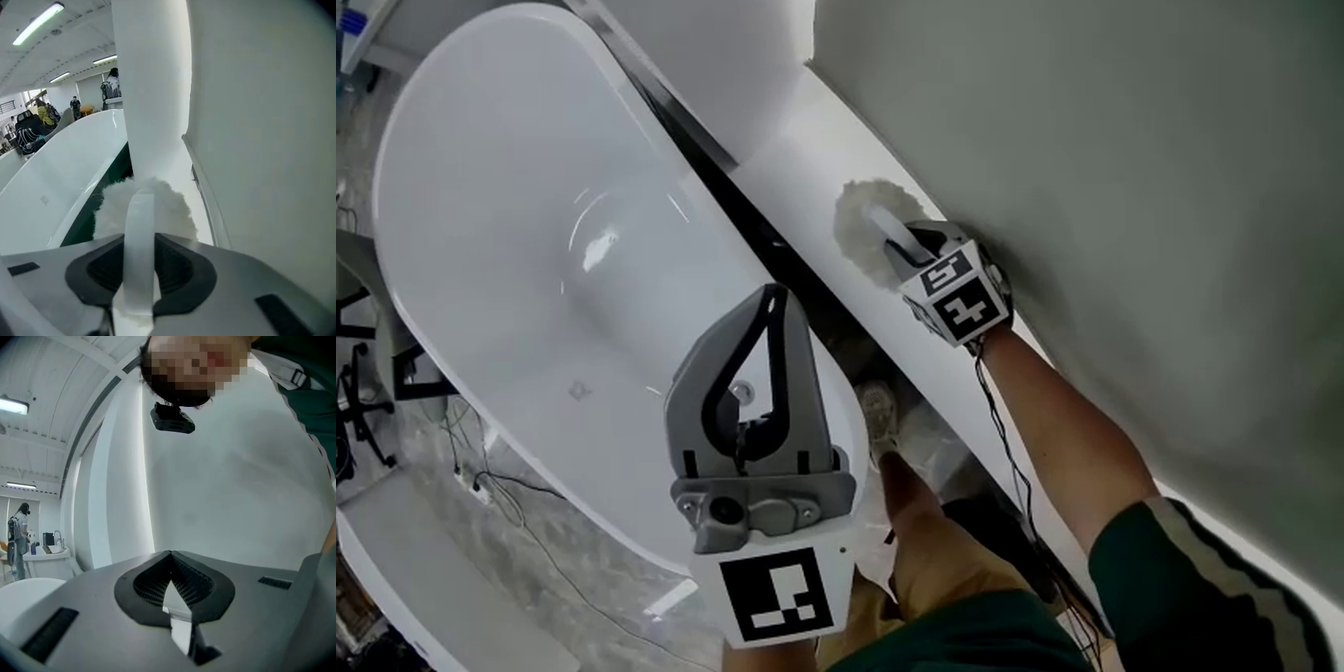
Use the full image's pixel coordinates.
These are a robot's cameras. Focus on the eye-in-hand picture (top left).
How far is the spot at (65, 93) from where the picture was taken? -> about 374.6cm
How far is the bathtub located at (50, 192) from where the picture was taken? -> about 43.5cm
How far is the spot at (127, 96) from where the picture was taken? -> about 24.3cm
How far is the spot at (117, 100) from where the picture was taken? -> about 101.9cm
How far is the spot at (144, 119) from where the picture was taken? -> about 28.1cm
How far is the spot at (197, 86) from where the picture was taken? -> about 21.0cm
